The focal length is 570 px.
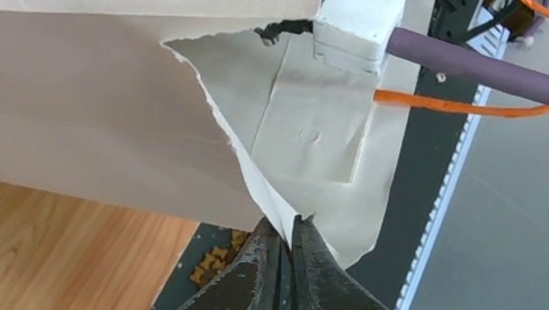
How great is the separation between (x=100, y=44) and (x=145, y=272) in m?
0.243

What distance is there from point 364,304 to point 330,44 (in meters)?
0.078

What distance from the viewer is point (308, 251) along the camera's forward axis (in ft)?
0.373

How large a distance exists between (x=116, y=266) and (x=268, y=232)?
8.87 inches

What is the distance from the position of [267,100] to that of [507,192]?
34.7 cm

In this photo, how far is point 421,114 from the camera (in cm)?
45.2

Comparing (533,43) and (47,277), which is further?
(533,43)

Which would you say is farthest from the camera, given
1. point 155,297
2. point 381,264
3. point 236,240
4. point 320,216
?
point 381,264

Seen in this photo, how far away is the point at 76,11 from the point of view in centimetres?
10.8

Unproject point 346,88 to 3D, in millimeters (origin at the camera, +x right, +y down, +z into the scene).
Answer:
(25, -23, 196)

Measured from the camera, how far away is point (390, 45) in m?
0.141

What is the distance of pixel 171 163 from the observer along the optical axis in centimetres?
14.6

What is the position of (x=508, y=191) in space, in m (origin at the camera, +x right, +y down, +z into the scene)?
(0.200, 0.031, 0.482)

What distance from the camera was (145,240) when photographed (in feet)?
1.112

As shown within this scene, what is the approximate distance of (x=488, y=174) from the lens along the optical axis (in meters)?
0.476

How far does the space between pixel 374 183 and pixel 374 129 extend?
0.019 m

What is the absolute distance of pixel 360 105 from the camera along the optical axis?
19.5 centimetres

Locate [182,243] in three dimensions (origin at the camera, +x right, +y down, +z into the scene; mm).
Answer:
(-55, 53, 348)

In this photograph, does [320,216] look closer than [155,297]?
Yes

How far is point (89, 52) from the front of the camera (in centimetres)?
11.7

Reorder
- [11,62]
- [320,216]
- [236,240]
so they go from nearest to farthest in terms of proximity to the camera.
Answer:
[11,62] < [320,216] < [236,240]

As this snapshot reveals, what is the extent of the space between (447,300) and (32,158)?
13.39 inches
